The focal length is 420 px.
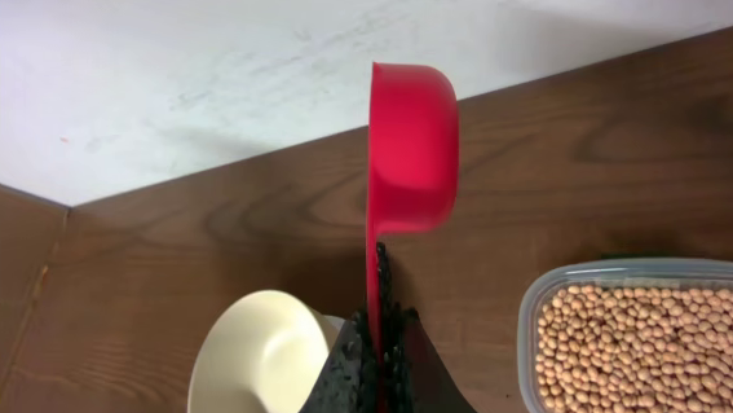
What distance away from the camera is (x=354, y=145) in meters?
0.54

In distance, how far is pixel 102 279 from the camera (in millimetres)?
773

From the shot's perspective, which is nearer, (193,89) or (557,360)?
(557,360)

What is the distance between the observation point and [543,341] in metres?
0.29

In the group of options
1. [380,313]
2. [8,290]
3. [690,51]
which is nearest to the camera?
[380,313]

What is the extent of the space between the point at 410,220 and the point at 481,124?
15.07 inches

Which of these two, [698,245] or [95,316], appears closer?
[698,245]

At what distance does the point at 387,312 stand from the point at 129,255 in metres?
0.79

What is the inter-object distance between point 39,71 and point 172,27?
8.71 inches

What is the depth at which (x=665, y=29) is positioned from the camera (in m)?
0.36

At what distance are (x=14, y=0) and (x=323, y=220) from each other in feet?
1.24

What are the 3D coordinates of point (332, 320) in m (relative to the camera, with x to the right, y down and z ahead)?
(-0.035, 0.117, 0.437)

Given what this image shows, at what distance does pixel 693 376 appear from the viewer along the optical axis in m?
0.25

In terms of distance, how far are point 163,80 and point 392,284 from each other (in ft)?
1.16

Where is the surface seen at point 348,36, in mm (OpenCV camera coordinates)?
(-17, -163, 401)

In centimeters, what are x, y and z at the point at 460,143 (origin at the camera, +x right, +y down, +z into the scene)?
(10.3, -6.9, 45.7)

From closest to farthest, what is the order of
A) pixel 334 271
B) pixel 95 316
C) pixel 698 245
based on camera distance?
1. pixel 698 245
2. pixel 334 271
3. pixel 95 316

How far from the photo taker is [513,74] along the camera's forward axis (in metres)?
0.43

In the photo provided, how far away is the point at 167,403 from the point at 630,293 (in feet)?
1.85

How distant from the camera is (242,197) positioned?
0.63 metres

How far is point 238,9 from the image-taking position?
38.2 centimetres

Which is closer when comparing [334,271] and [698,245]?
[698,245]

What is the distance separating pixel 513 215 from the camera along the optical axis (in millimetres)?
397
